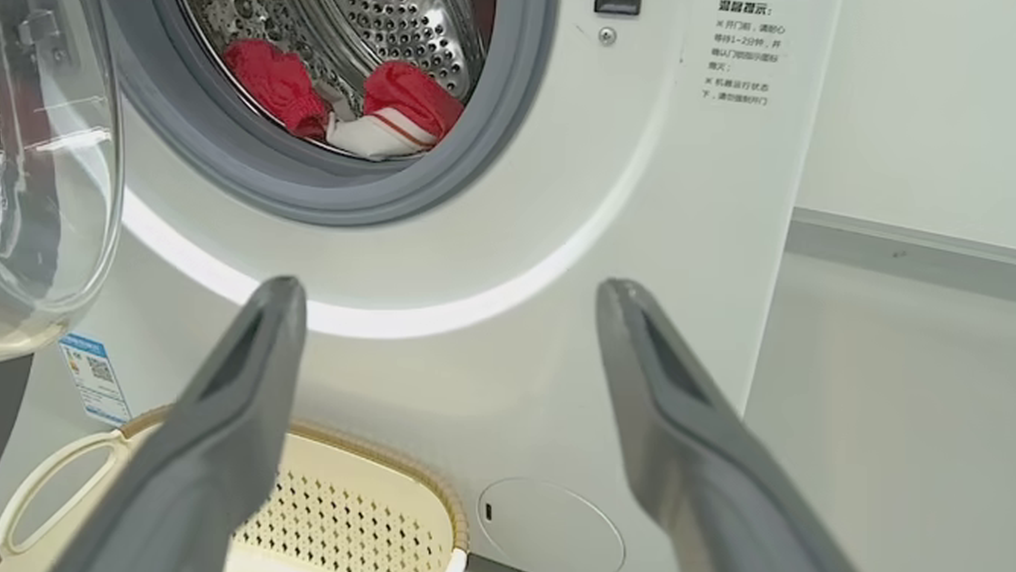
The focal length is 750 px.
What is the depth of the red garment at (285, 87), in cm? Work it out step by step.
Physical span ≈ 9.4 cm
Opposite edges: (239, 41), (325, 127)
Apparent span = √((325 − 239)² + (127 − 41)²) = 122 px
Distance from the camera = focal length × physical span ÷ apparent span = 750 × 9.4 ÷ 122 = 57.8 cm
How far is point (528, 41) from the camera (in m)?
0.362
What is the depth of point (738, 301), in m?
0.368
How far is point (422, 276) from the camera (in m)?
0.466
